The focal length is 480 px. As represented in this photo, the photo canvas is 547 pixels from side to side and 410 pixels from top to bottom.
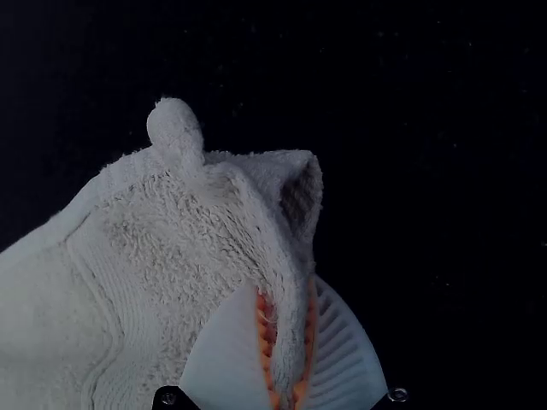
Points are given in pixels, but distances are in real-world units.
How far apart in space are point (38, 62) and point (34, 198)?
9.3cm

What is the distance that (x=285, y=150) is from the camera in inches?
4.97

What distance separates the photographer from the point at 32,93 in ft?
0.79

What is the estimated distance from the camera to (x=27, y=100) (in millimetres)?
245

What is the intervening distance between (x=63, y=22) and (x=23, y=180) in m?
0.10

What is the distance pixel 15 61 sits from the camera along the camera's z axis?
0.919 ft

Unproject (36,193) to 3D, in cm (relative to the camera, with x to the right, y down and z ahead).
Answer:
(-13.0, -1.1, 22.2)

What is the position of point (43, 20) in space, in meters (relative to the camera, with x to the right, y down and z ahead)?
(-0.163, -0.133, 0.258)

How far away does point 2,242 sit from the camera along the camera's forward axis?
0.24m

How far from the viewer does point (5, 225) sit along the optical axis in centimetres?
24.4

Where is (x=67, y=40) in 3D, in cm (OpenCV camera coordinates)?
(-11.9, -9.8, 22.4)

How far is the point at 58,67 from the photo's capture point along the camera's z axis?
0.23 metres

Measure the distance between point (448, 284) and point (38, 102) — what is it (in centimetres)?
23.9

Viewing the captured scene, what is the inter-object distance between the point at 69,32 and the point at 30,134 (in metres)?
0.06

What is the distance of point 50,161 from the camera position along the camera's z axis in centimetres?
21.4

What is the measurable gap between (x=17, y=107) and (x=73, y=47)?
0.245ft

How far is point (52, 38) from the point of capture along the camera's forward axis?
0.24 meters

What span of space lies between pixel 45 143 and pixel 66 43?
5.9 cm
